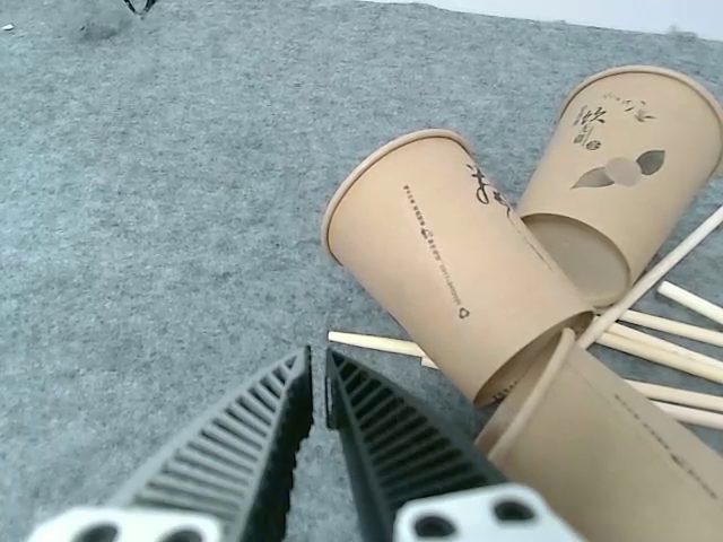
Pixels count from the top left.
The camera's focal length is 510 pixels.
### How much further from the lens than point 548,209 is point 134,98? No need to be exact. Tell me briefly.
Close to 132 millimetres.

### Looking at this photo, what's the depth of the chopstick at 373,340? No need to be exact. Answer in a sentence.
I'd estimate 215 millimetres.

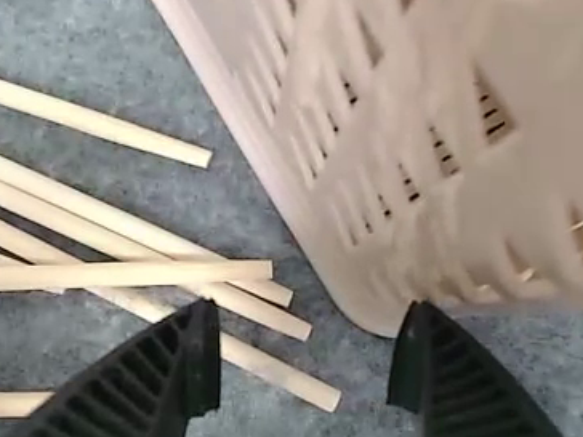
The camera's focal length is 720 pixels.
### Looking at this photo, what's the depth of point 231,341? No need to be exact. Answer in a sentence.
I'd estimate 163 millimetres.

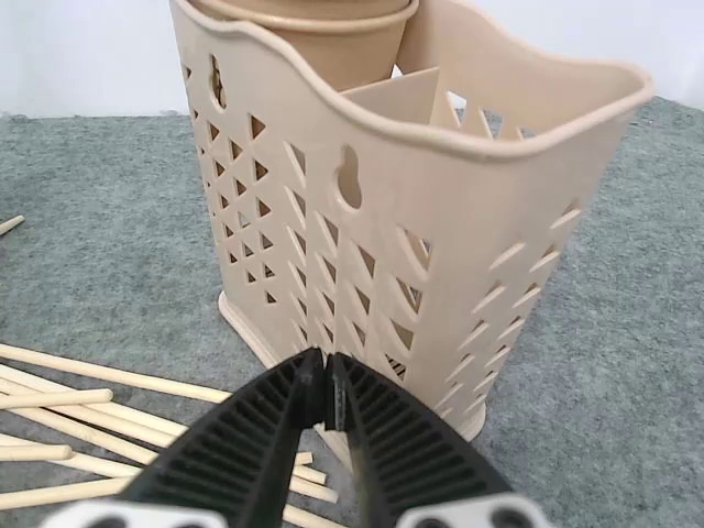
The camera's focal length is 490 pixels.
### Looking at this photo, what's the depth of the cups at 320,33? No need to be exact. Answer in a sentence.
I'd estimate 143 millimetres.

